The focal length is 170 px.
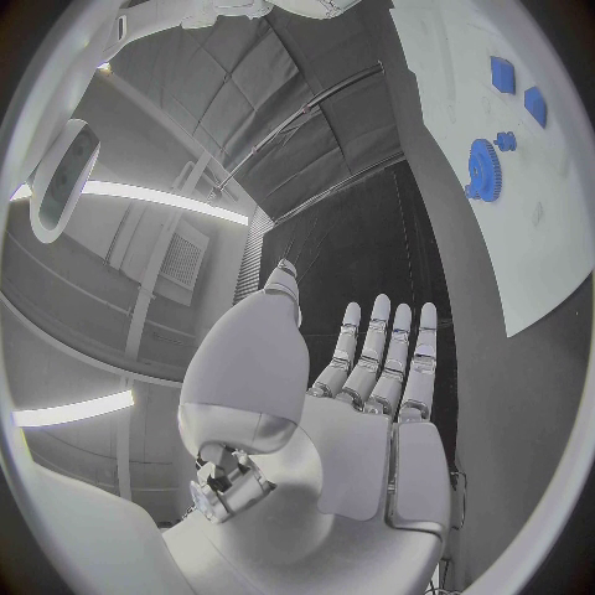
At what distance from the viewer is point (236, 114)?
31.65 inches

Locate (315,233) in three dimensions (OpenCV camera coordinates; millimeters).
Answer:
(108, -371, 1179)

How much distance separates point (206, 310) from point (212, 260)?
1.930 ft

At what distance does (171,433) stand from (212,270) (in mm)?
1963

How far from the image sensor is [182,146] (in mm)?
1934

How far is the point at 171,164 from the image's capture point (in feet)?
6.109

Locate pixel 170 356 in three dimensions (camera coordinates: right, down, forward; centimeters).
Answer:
(-181.2, 64.9, 190.3)

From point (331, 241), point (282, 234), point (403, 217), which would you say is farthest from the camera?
point (282, 234)

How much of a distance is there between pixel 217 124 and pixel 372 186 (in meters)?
1.104

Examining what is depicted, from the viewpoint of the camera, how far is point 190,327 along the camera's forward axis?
2.098 m

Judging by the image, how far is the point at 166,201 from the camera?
1256 millimetres

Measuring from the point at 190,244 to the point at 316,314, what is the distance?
2081 mm

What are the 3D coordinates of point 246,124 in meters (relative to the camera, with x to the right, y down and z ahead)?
(-0.359, -0.919, 0.862)

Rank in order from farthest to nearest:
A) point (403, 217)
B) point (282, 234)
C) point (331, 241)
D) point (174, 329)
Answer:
point (174, 329) > point (282, 234) > point (331, 241) > point (403, 217)

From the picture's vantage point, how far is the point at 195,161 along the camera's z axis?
6.886ft

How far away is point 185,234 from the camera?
201.8 cm

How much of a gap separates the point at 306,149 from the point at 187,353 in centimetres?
244.0

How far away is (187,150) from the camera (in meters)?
1.999

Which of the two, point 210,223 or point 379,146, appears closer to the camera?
point 379,146

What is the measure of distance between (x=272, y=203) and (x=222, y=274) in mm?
1355

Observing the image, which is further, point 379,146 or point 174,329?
point 174,329

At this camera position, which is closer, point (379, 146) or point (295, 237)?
point (379, 146)

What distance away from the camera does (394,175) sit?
32.75 inches
